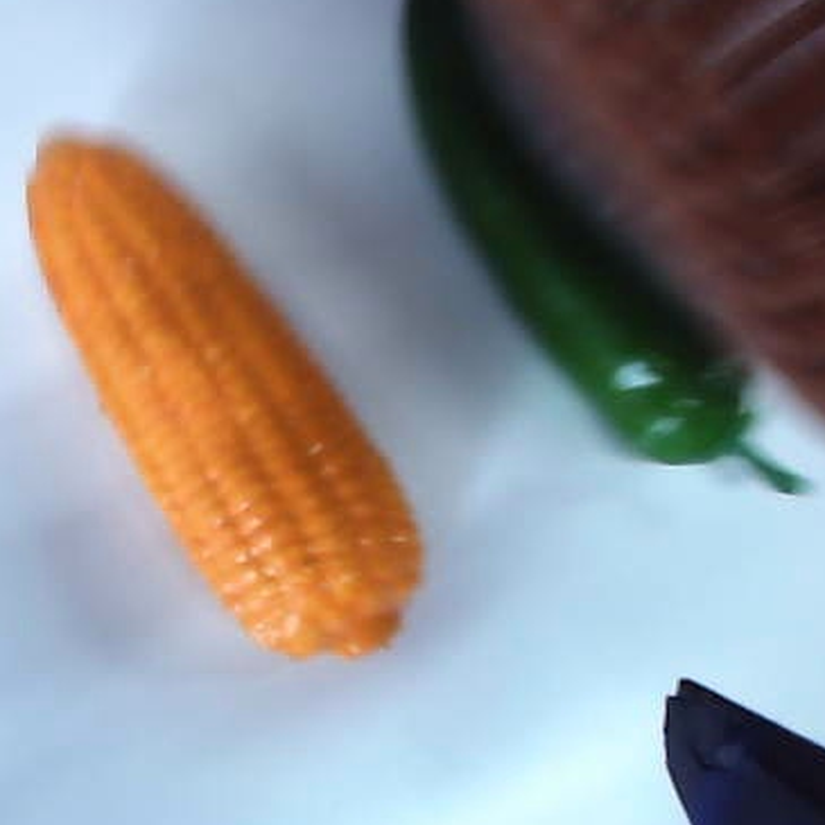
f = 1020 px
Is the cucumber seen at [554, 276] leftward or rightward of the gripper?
From what I can see, right.
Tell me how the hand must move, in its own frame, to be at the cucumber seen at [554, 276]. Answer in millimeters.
You'd move 53mm to the right, 40mm up and 125mm forward.
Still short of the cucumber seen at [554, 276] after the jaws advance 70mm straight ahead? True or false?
true
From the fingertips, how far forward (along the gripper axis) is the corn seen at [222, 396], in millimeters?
Around 87mm to go.
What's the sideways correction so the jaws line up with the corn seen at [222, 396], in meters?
It's 0.021m to the left.
